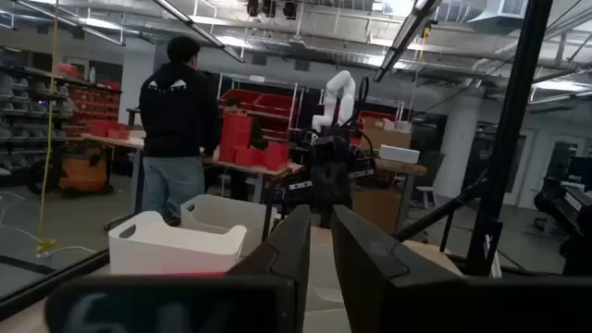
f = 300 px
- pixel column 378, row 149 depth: 2.54 m.
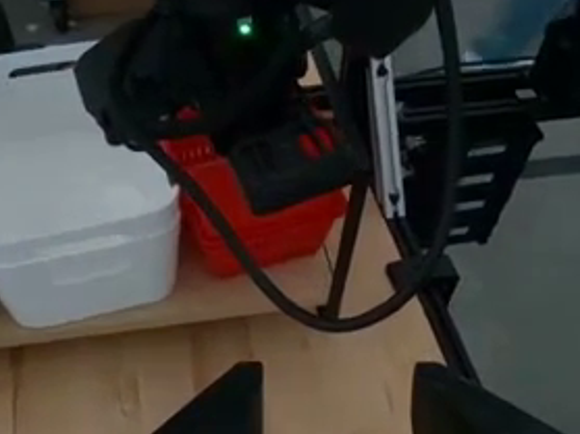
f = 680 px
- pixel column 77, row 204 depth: 0.52 m.
